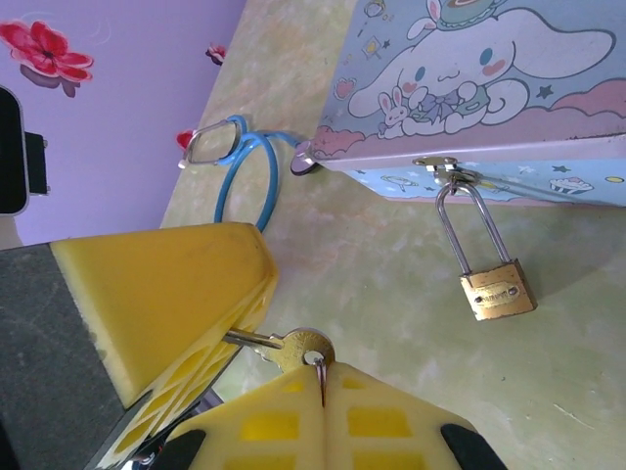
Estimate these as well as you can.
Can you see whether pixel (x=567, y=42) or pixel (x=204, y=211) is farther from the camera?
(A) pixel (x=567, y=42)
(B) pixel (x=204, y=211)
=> B
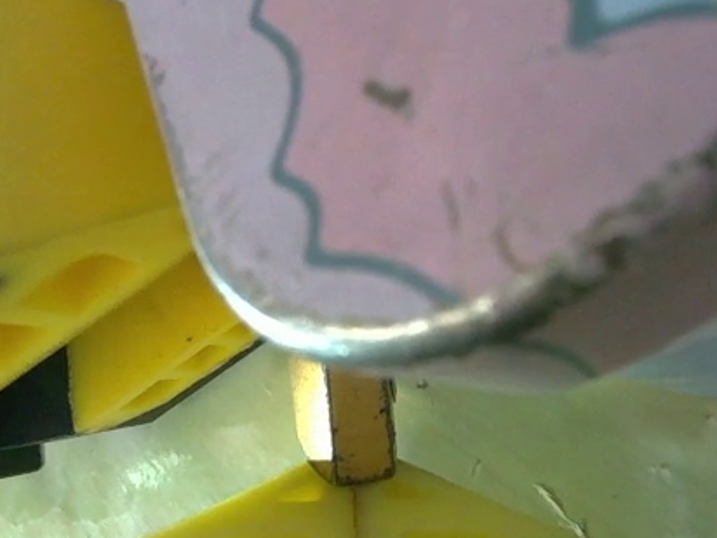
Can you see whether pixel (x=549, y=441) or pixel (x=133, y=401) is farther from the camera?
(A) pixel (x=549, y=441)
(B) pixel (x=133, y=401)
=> B
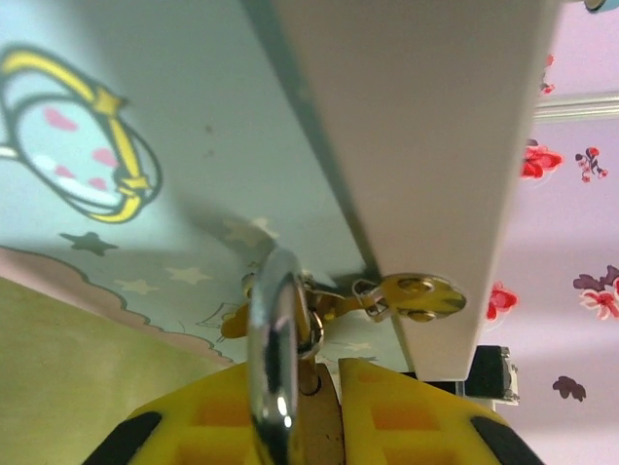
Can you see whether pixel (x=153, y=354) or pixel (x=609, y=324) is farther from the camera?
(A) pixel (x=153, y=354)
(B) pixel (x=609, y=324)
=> B
